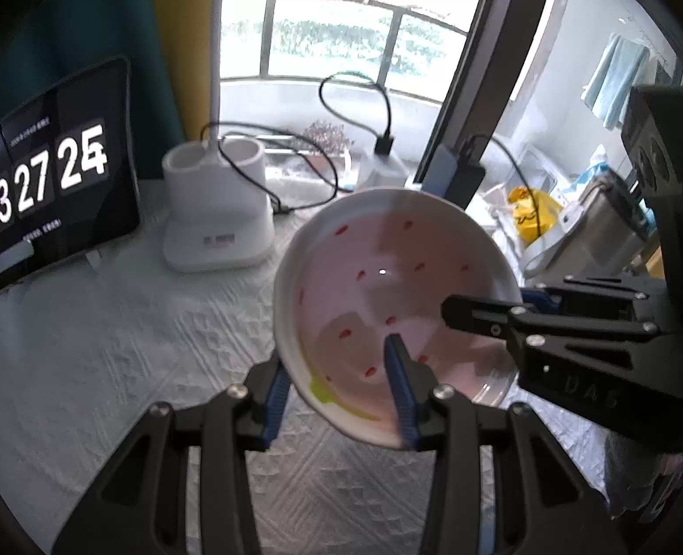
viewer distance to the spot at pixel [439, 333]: 6.0 inches
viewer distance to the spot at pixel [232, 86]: 47.9 inches
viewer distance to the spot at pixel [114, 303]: 6.4 inches
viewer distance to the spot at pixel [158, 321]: 6.6 inches
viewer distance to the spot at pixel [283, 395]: 3.5 inches
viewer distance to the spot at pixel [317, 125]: 55.7 inches
